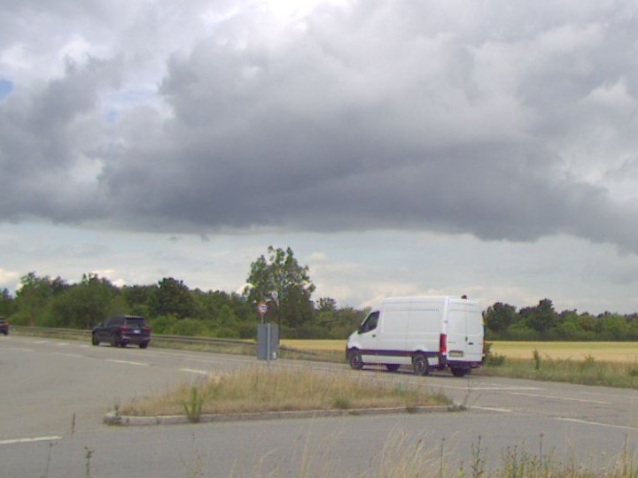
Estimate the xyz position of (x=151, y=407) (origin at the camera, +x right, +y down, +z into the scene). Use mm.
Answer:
(-2338, 2292, 12406)

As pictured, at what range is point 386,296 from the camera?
100 feet

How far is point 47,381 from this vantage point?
60.3 ft

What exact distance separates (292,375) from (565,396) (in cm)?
576

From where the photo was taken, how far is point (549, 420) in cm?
1209

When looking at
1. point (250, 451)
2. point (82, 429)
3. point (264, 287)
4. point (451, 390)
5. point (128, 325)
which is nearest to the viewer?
point (250, 451)

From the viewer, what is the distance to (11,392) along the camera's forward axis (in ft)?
53.5

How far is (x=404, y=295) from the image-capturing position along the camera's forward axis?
2994 centimetres

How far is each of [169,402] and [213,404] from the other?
62 cm

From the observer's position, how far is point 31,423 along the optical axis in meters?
11.7

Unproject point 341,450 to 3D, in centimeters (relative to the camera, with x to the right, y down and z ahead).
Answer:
(26, 220, 935)

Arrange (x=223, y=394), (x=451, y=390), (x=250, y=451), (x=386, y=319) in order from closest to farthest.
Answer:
(x=250, y=451)
(x=223, y=394)
(x=451, y=390)
(x=386, y=319)

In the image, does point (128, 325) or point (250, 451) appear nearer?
point (250, 451)

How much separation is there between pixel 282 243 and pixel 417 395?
4303 cm

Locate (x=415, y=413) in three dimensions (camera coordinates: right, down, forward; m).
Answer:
(1.41, 2.46, 12.54)

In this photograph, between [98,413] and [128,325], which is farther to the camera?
[128,325]

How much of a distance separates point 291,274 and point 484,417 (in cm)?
4411

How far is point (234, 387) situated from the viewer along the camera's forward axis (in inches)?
551

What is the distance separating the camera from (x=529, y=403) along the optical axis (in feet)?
48.9

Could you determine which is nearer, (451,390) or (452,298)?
(451,390)

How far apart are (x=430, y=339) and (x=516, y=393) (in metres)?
11.0

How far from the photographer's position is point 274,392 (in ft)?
44.5

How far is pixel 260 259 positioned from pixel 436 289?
30.0 metres
